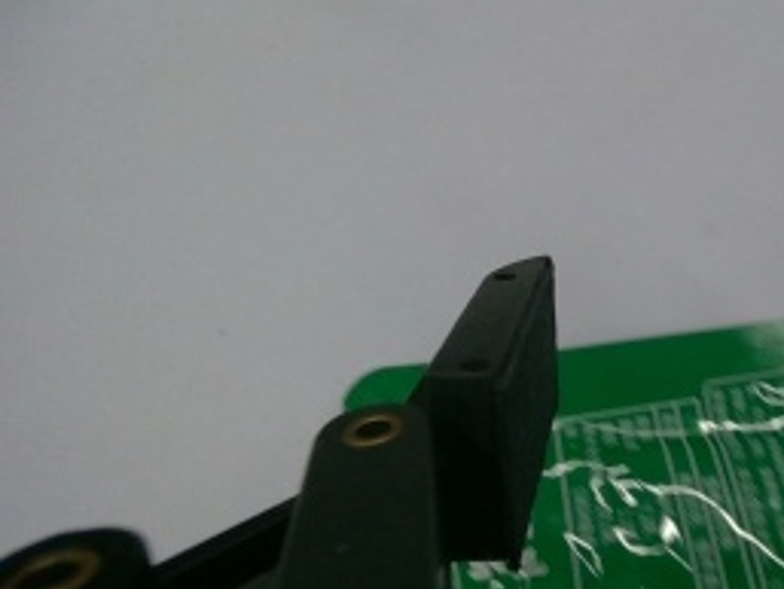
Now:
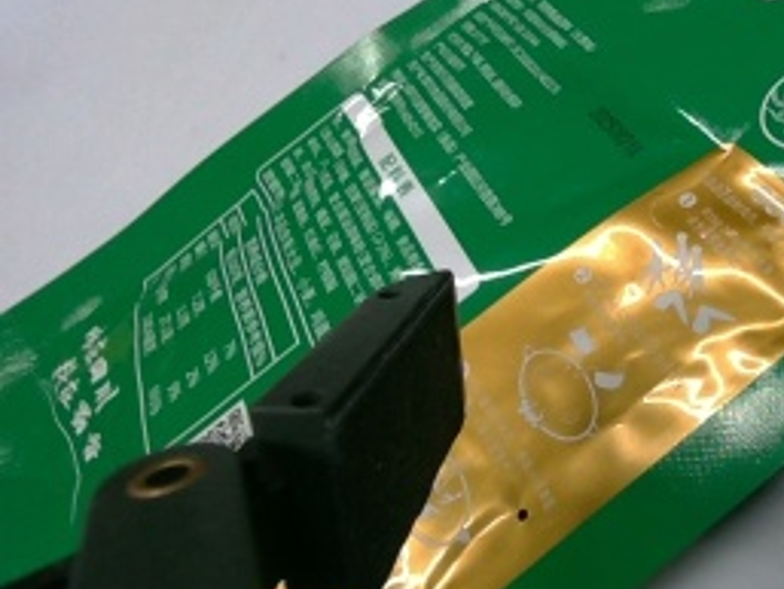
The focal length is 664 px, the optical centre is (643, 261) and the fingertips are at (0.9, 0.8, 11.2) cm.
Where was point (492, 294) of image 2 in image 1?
out of view
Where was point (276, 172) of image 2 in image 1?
[727, 398]
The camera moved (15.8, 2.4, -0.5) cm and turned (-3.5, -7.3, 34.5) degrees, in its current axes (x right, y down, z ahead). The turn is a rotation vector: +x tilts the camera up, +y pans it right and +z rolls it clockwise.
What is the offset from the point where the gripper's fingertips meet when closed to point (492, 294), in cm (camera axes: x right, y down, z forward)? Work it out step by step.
Same point in image 1: out of view, so can't triangulate
Estimated depth ≈ 13.1 cm
Right of the camera = (x - centre x) · depth / focal length = (492 - 643) · 13.1 / 664 = -3.0 cm
Down from the camera = (y - centre y) · depth / focal length = (294 - 261) · 13.1 / 664 = 0.7 cm
From the fingertips = (right, down, depth) - fingertips = (-3.0, 0.7, 13.1) - (0.9, 0.8, 11.2) = (-3.9, -0.1, 1.9) cm
Between the fingers? no
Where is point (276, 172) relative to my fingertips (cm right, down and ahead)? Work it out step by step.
Same point in image 1: (727, 398)
Lens distortion: small
With the camera's turn undone = (727, 398) rotated by (3.5, 7.3, -34.5) degrees = (862, 264)
Parallax in x = 862 - 276 = 586 px
Pixels from centre = 862 - 643 = 219 px
Depth = (focal length · move right - pixels from centre · move ahead) / parallax = (664 · 15.8 - 219 · (-0.5)) / 586 = (10491.2 - (-109.5)) / 586 = 10600.7 / 586 = 18.1 cm
Right of the camera = (x - centre x) · depth / focal length = (276 - 643) · 18.1 / 664 = -10.0 cm
Down from the camera = (y - centre y) · depth / focal length = (172 - 261) · 18.1 / 664 = -2.4 cm
From the fingertips = (right, down, depth) - fingertips = (-10.0, -2.4, 18.1) - (0.9, 0.8, 11.2) = (-10.9, -3.2, 6.9) cm
Between the fingers? no
